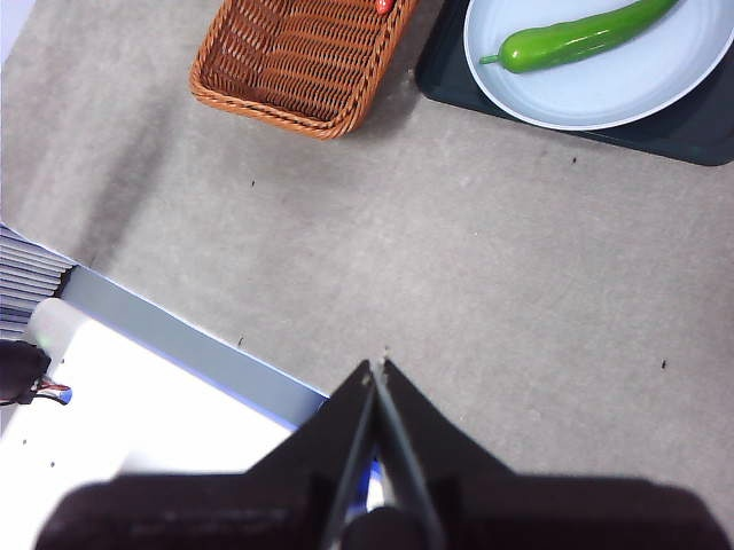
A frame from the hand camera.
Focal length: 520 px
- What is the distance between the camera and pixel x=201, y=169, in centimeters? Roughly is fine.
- About 55 centimeters.
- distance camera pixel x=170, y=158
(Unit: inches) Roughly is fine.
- About 22 inches.
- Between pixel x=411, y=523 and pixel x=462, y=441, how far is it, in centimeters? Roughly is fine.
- About 2 centimeters.
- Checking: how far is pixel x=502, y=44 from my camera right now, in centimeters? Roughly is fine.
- About 42 centimeters.
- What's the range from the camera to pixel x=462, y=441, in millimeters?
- About 89 millimeters.
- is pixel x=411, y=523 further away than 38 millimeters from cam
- Yes.
